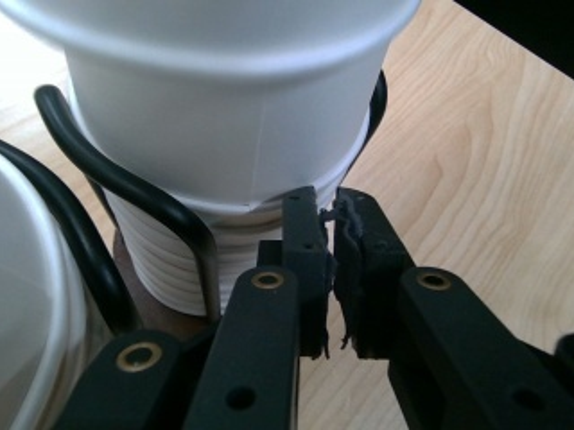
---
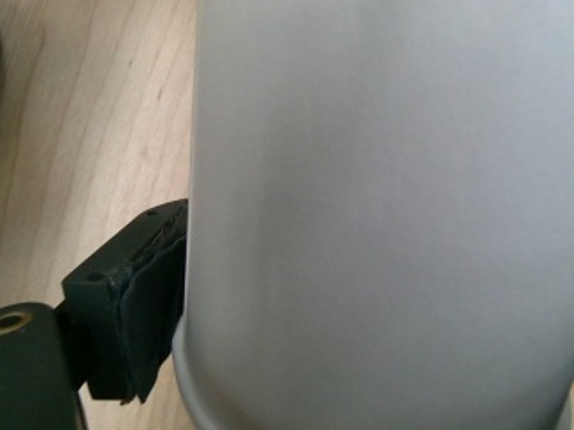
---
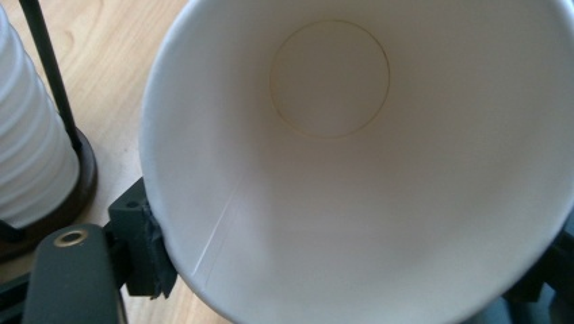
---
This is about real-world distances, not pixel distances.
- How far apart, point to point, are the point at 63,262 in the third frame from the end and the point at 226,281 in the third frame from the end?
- 7.9 centimeters
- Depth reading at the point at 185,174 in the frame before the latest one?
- 15.3 centimeters
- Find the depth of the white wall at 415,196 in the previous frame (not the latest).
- 4.9 centimeters
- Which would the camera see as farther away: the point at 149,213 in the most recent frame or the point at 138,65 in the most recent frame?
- The point at 138,65 in the most recent frame
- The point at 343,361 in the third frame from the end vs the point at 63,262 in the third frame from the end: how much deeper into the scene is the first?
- 13.4 centimeters
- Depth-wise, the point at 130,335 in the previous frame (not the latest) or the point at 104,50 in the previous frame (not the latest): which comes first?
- The point at 130,335 in the previous frame (not the latest)
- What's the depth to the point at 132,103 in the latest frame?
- 24.4 centimeters
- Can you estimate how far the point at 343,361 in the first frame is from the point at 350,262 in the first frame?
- 13.8 centimeters
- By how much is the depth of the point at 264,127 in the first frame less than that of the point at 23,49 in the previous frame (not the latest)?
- 7.3 centimeters
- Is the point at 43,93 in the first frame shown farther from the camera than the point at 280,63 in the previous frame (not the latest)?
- Yes
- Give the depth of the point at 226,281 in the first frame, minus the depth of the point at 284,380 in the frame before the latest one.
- 8.4 centimeters
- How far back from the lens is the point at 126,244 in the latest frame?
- 6.1 centimeters
